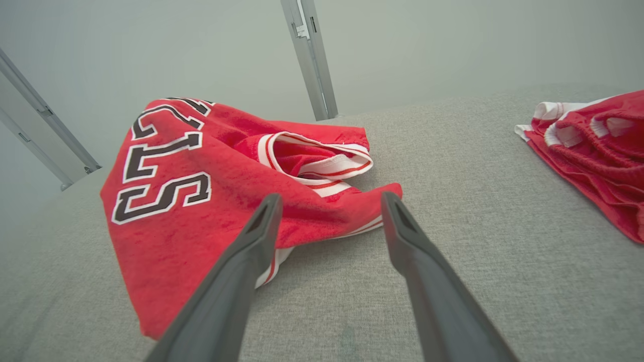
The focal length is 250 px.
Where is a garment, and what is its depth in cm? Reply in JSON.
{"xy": [207, 157], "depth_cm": 16.9}
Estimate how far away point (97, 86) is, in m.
0.779
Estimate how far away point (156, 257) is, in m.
0.162
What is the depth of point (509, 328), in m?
0.135
